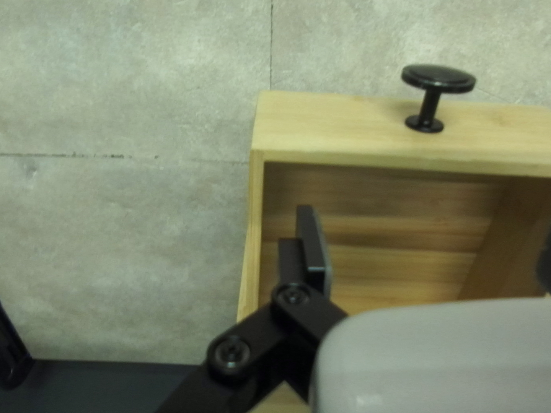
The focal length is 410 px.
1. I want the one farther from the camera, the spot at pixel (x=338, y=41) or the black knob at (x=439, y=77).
Probably the spot at pixel (x=338, y=41).
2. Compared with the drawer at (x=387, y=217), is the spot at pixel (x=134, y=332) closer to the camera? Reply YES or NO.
NO
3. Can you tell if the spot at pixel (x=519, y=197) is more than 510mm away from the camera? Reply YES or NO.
NO
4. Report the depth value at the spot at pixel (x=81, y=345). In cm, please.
Approximately 50.9cm.
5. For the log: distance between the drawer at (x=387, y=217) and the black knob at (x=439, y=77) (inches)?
4.3in or so.
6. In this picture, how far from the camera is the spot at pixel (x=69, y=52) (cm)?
The depth is 29.0cm.
